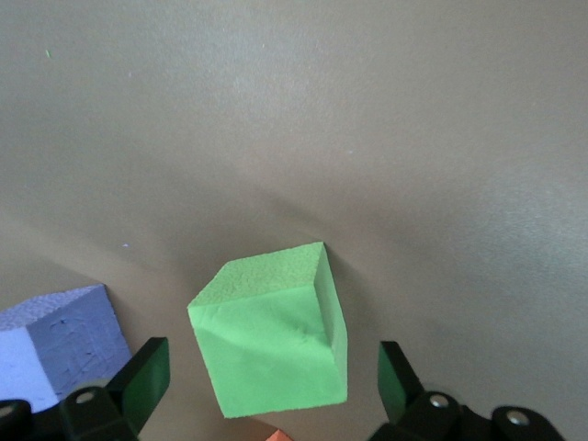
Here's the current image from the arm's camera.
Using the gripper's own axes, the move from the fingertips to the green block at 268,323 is 0.2 centimetres to the left, 1.9 centimetres up and 0.6 centimetres back.
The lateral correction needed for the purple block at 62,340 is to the left.
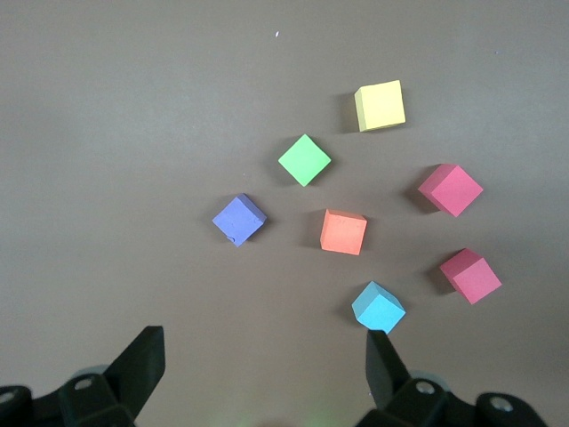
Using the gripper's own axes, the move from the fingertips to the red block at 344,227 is 10.3 centimetres to the right, 1.1 centimetres up and 39.9 centimetres forward.
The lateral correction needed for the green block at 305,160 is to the right.
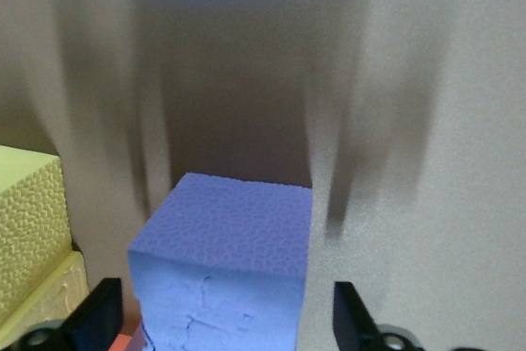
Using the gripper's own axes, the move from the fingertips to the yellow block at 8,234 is 9.4 centimetres to the left, 3.2 centimetres up and 0.6 centimetres back.
